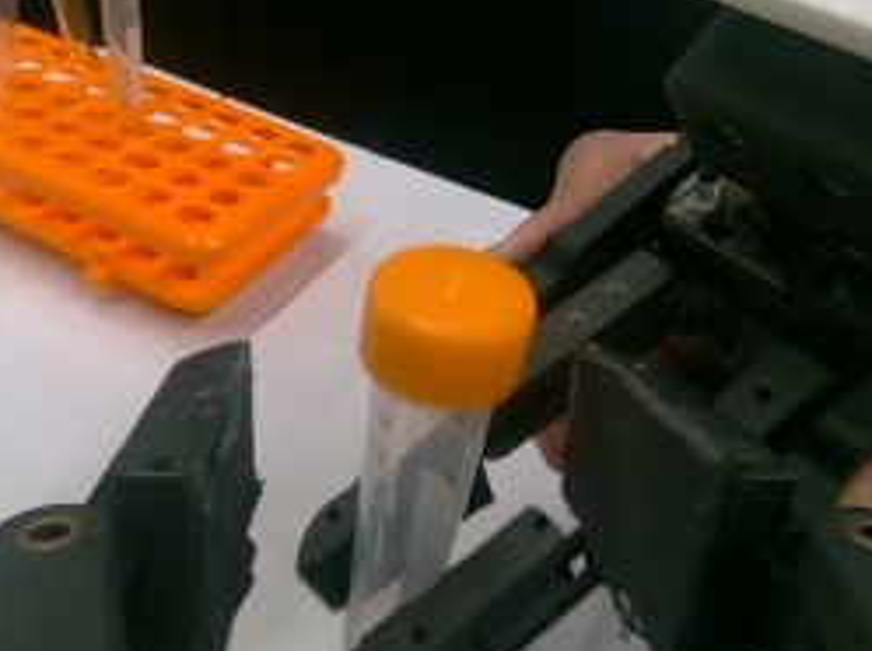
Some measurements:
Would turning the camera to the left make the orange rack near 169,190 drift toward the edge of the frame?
No.
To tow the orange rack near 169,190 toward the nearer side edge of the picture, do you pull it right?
No.
